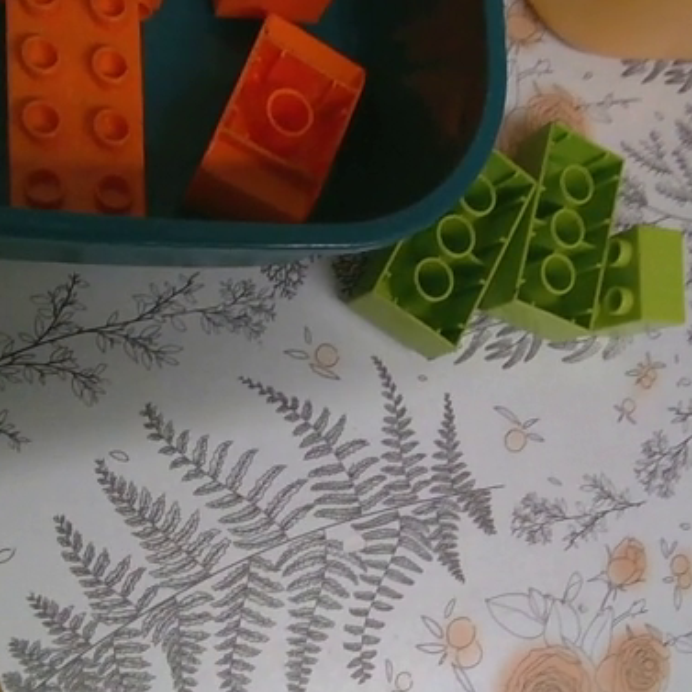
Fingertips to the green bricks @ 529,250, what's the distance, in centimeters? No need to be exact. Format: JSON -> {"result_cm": 18}
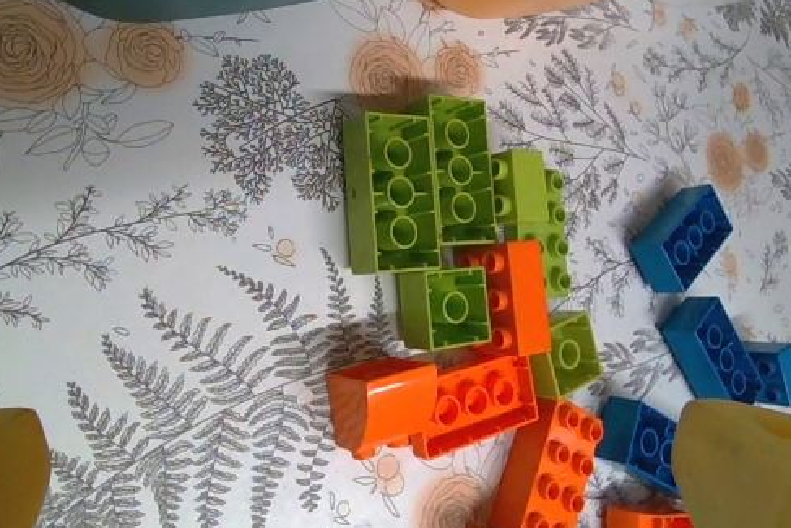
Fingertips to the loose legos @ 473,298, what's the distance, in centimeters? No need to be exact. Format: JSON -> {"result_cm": 18}
